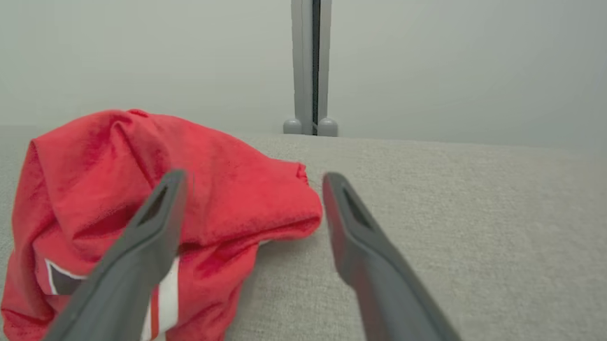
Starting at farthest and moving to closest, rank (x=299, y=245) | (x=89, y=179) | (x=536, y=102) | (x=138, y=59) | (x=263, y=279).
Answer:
(x=138, y=59) → (x=536, y=102) → (x=299, y=245) → (x=263, y=279) → (x=89, y=179)

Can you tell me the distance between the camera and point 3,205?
0.912ft

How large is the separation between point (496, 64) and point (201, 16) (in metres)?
0.49

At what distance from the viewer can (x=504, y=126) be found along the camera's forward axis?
2.059ft

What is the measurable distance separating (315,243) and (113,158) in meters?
0.15

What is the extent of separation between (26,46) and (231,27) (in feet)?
1.62

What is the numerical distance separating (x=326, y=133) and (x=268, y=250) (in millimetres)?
464

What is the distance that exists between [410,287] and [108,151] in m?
0.12

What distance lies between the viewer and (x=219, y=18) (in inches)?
23.01

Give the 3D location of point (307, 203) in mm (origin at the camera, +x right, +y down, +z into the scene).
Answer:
(2, 21, 223)

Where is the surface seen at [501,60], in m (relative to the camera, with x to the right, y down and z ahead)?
(0.307, -0.173, 0.567)

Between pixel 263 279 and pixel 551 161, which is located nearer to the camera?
pixel 263 279

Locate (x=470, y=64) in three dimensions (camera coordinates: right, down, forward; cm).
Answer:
(26.5, -17.1, 57.8)

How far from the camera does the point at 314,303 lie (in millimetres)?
207

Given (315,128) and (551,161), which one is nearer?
(551,161)

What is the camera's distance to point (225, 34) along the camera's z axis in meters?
0.60

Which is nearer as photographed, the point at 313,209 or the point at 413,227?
the point at 313,209

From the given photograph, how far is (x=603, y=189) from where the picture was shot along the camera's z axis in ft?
1.01

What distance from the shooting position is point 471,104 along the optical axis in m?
0.61

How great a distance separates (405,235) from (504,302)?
68 millimetres

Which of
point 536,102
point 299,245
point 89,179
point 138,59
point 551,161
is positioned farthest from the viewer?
point 138,59

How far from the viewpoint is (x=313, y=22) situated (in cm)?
58.2

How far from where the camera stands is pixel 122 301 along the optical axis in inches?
2.46
